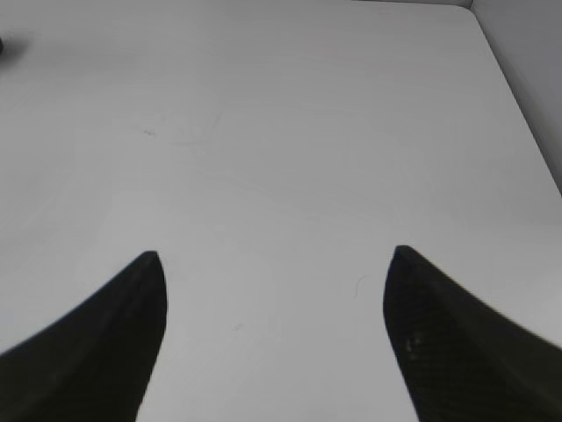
Report the depth value at point 310,320. -> 32.9 centimetres
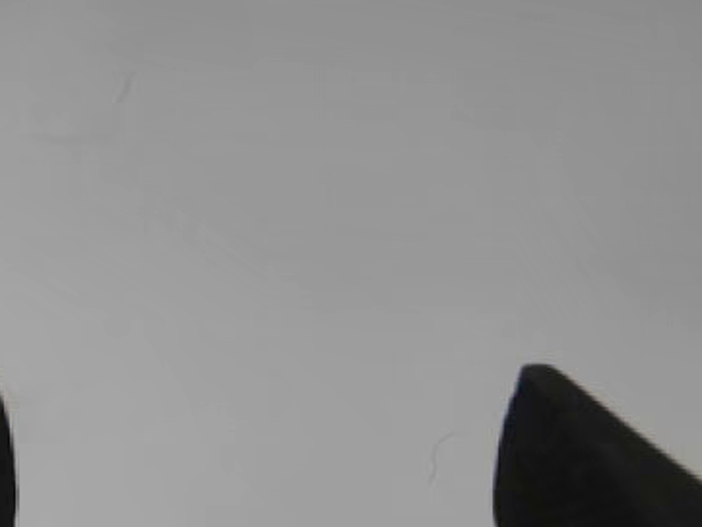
Report the depth value at point 39,363. -> 35.5 centimetres
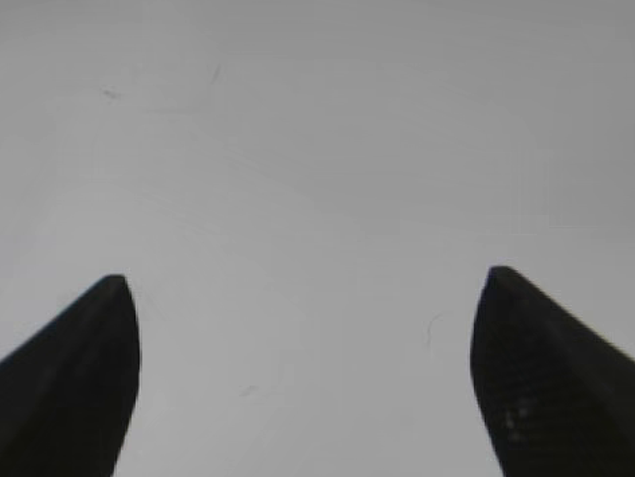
Report the depth value at point 156,332. -> 34.4 centimetres
